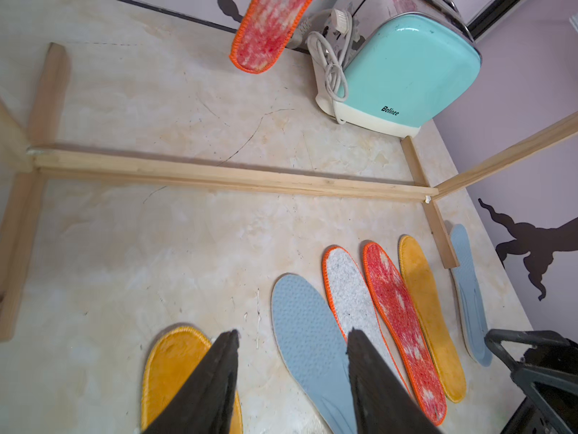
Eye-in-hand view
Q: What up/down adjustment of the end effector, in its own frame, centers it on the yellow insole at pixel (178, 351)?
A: Down by 5.0 in
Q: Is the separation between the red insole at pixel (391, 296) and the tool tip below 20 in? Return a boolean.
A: True
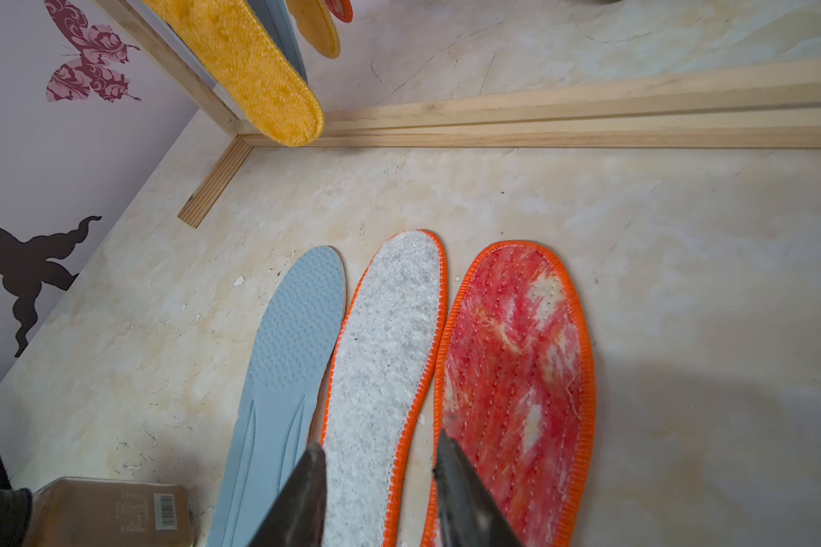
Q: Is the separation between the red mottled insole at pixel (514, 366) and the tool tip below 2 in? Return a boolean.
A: False
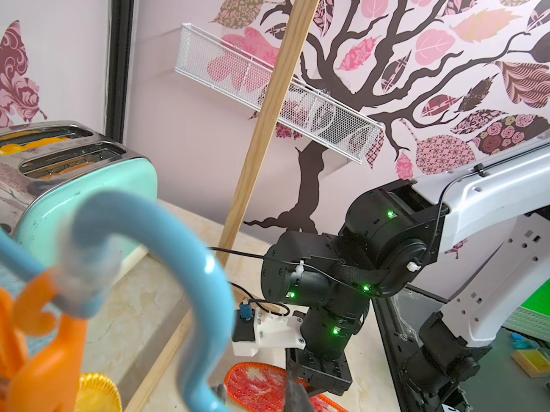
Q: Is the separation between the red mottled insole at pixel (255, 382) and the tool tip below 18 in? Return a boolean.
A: True
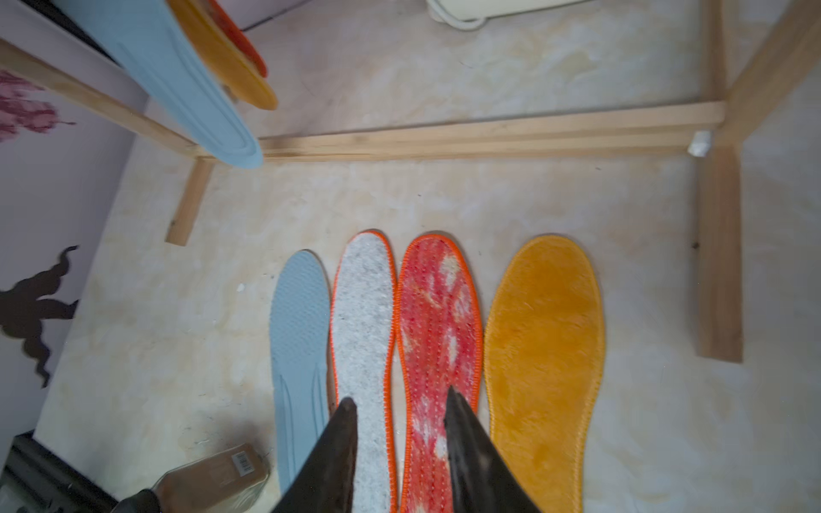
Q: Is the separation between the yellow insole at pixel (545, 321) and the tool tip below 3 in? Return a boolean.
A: False
